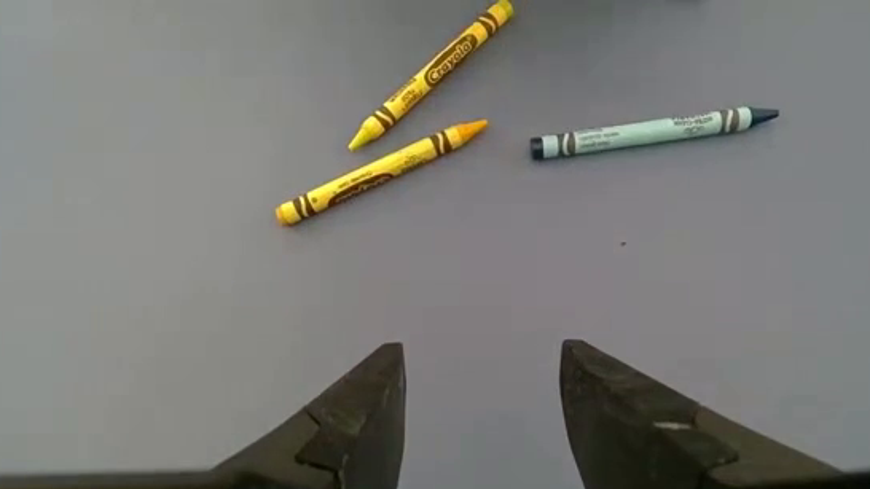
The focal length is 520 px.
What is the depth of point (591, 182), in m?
0.198
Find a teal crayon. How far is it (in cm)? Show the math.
Position in the image: (654, 131)
Edge pixels: (531, 149), (778, 114)
Apparent size = sqrt((778 - 531)^2 + (149 - 114)^2) = 249 px
Real size: about 9.2 cm
Depth = focal length * real size / apparent size = 520 * 9.2 / 249 = 19.2 cm
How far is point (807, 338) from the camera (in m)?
0.173
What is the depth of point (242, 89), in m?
0.233
